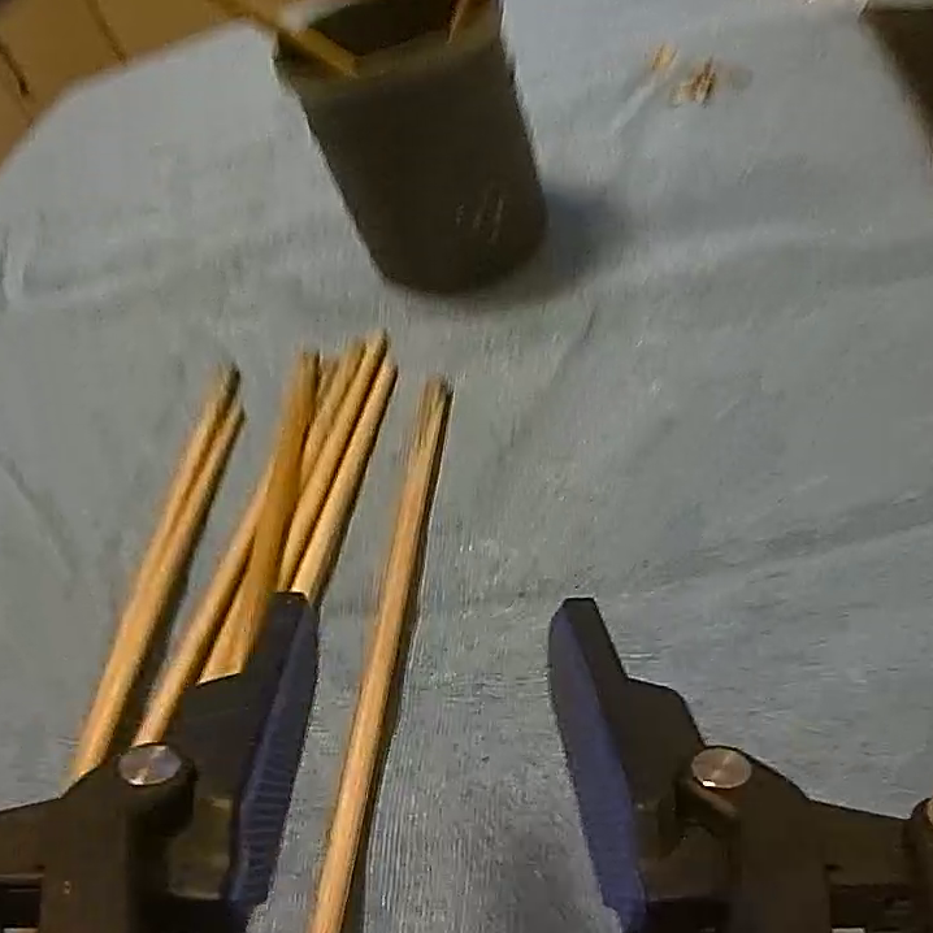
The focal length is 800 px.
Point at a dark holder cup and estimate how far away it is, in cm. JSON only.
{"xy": [429, 153], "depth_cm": 25.1}
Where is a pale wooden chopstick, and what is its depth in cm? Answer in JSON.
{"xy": [400, 576], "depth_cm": 22.0}
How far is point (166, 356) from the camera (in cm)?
32.6
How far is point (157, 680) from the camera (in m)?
0.224
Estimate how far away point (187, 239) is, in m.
0.383
